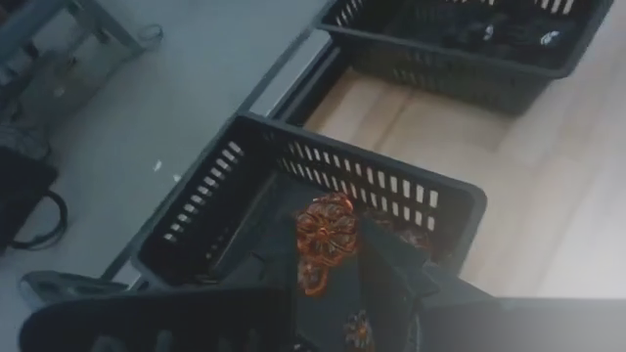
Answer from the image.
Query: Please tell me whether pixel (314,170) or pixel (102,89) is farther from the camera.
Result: Pixel (102,89) lies farther out.
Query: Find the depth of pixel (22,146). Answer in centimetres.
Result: Roughly 192.4 centimetres.
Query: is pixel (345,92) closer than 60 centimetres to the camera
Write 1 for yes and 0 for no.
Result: 1
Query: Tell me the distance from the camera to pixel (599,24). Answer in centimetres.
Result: I'd say 15.2 centimetres.
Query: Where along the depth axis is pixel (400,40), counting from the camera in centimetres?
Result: Close to 18.6 centimetres.
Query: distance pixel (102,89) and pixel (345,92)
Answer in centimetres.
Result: Best guess: 241.4 centimetres.
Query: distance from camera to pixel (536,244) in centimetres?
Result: Around 16.3 centimetres.
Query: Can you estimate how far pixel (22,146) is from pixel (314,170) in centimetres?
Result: Roughly 249.4 centimetres in a straight line.
